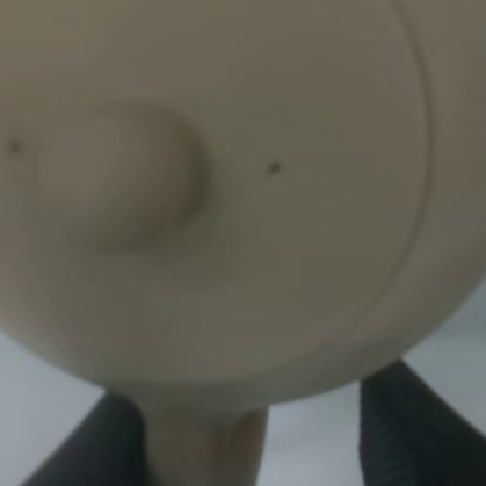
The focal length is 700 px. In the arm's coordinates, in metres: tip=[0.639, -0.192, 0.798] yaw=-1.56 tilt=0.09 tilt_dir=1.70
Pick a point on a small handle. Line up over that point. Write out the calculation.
Small handle: pixel (197, 448)
Where the gripper would land: (251, 272)
Error right in the image ≈ -0.006 m
Error up in the image ≈ 0.008 m (measured parallel to the ground, though from here the point appears below the landing spot)
Image right, in the arm's axes = (cos(yaw), sin(yaw)) = (cos(-1.56), sin(-1.56)) = (0.011, -1.000)
Image up, in the arm's axes = (-sin(yaw), cos(yaw)) = (1.000, 0.011)
Move = error right · image right + error up · image up = -0.006 · (0.011, -1.000) + 0.008 · (1.000, 0.011) = (0.008, 0.006) m
New position = tip + move = (0.639, -0.192) + (0.008, 0.006) = (0.647, -0.186) m
Distance to move = √(0.008² + 0.006²) = 0.010 m
Lined up to begin with (within 0.02 m)? 0.010 < 0.02, so yes
